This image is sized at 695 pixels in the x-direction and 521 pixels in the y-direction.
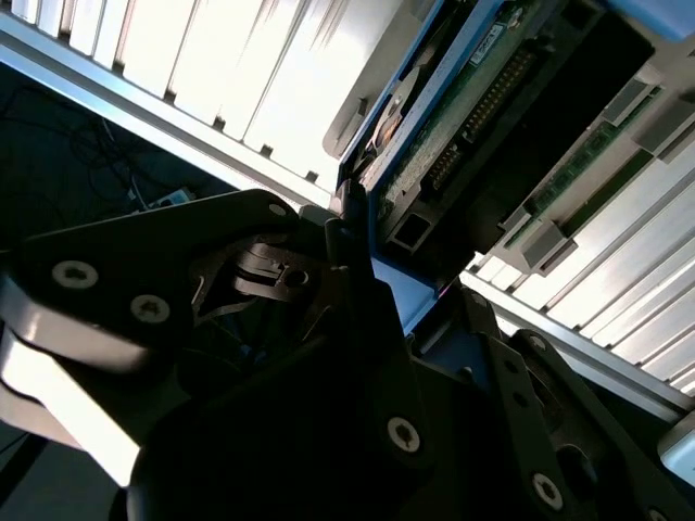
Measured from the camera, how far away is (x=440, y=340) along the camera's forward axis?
0.124 metres

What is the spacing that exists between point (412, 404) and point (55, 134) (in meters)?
1.392

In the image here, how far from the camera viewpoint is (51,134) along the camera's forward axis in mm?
1154

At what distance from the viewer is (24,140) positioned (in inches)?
45.92

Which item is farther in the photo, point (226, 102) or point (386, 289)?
point (226, 102)

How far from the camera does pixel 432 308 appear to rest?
0.445ft

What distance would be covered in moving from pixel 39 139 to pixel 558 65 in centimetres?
141.3

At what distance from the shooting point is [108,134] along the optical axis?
1150 mm

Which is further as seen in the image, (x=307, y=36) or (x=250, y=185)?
(x=250, y=185)

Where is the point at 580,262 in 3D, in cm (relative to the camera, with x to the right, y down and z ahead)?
(19.5, 0.3, 35.7)

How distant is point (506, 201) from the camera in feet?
0.397

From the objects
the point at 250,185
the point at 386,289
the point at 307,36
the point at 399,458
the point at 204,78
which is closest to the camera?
the point at 399,458

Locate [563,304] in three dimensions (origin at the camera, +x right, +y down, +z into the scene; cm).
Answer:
(19.3, 4.1, 38.1)

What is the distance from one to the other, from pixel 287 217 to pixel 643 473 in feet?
0.322

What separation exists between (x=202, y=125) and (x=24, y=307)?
11.16 inches

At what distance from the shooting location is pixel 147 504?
51 millimetres

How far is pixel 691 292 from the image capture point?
0.363 meters

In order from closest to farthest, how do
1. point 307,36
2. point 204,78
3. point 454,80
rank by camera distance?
point 454,80
point 307,36
point 204,78

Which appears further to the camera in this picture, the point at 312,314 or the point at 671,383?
the point at 671,383

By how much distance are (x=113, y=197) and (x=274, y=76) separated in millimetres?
1137

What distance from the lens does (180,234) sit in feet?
0.289

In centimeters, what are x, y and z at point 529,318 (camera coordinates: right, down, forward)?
(16.8, 5.5, 39.3)

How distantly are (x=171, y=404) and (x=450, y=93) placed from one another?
0.117 meters
